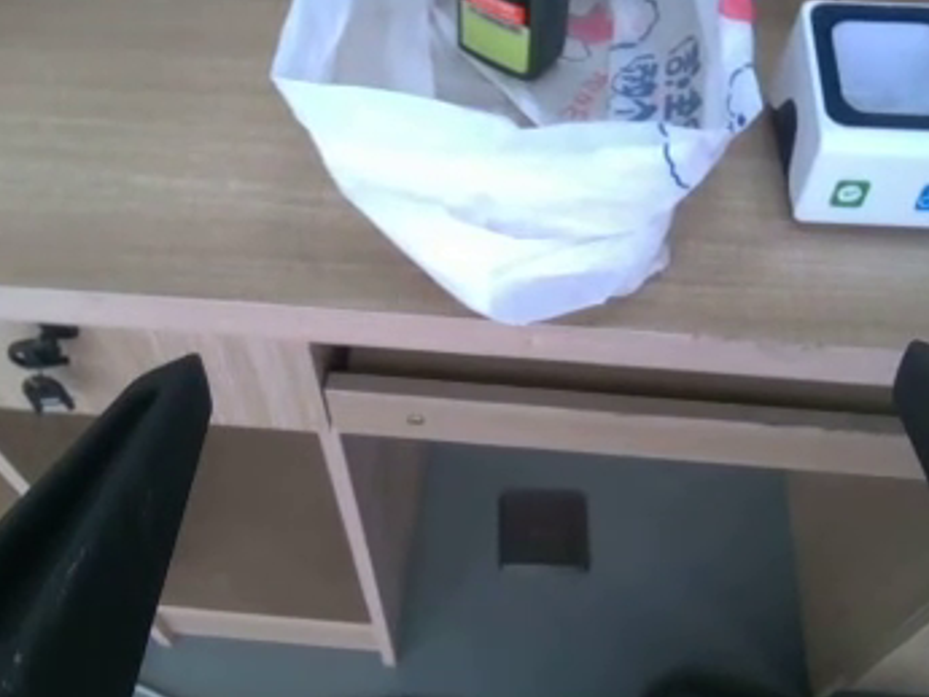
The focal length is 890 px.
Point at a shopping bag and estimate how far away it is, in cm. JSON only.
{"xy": [507, 173], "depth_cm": 38.8}
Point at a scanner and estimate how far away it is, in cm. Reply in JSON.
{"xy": [900, 106], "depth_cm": 43.8}
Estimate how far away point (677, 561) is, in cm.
108.7
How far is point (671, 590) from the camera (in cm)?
106.8
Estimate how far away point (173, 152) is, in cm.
49.0
